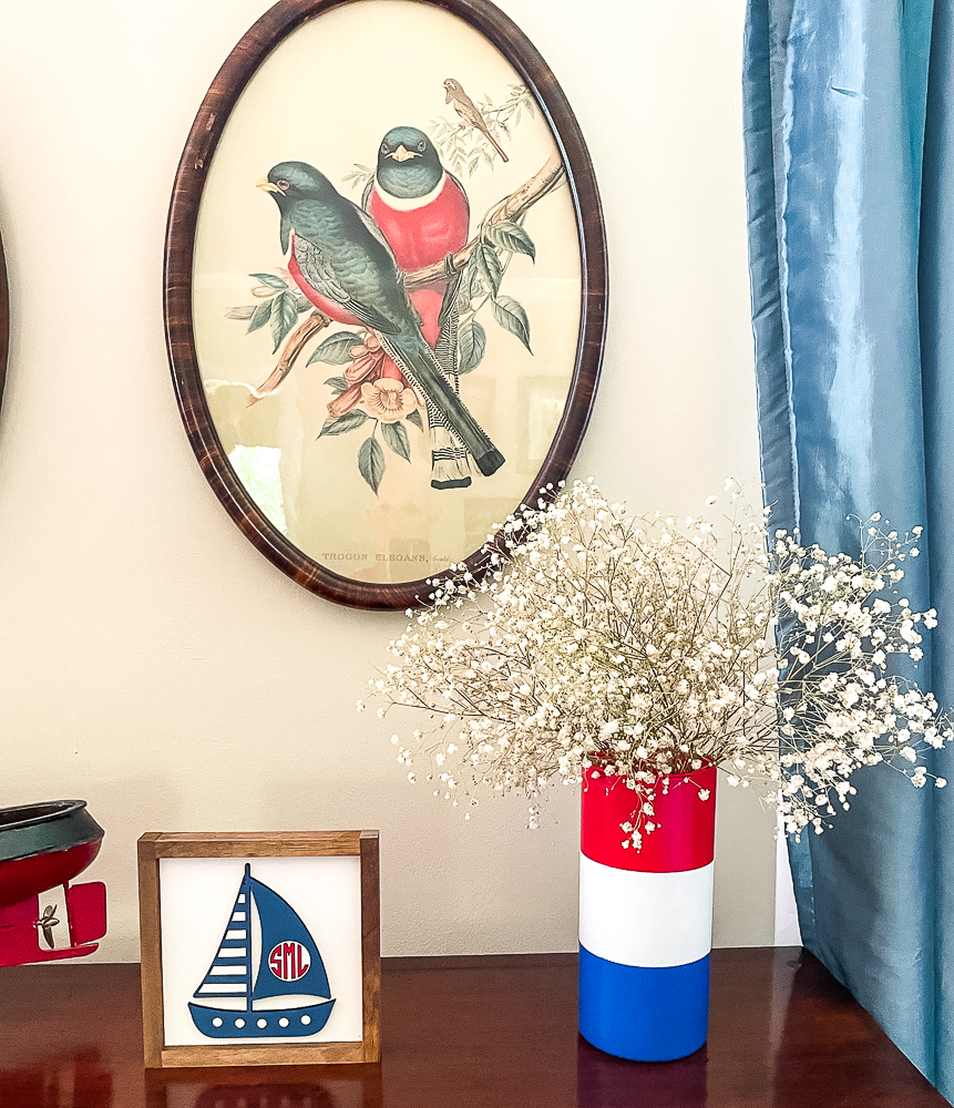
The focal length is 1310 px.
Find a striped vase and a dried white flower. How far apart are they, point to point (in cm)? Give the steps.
Striped vase: pixel (646, 919), depth ≈ 96.8 cm
Dried white flower: pixel (665, 662), depth ≈ 94.2 cm
Difference in the image plane ≈ 19.3 cm
Depth difference = 96.8 - 94.2 = 2.6 cm
Straight-line distance = √(difference in the image plane² + depth difference²) = √(19.3² + 2.6²) = 19.5 cm
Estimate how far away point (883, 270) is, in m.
1.027
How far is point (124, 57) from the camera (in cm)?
112.6
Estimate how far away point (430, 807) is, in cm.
118.1
